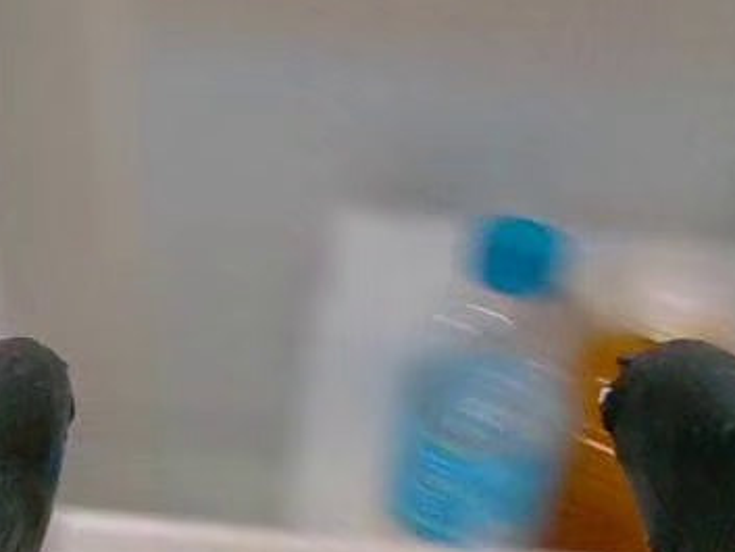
**Question:** If someone wrote a minus sign in front of their answer for the length of the blue cap @ x=517, y=253 minus the length of the bottle @ x=484, y=415, did they err?
**Answer:** no

**Question:** Comparing the blue cap @ x=517, y=253 with the bottle @ x=484, y=415, is it an error to call the blue cap @ x=517, y=253 the larger one?
**Answer:** yes

**Question:** If the blue cap @ x=517, y=253 were knocked straight sideways toward the closer of the photo's left and right edges, which edge would it head for, left or right?
**Answer:** right

**Question:** To tow the bottle @ x=484, y=415 closer to the centre of the photo, which side of it should the rope be tied to, right or left?
**Answer:** left

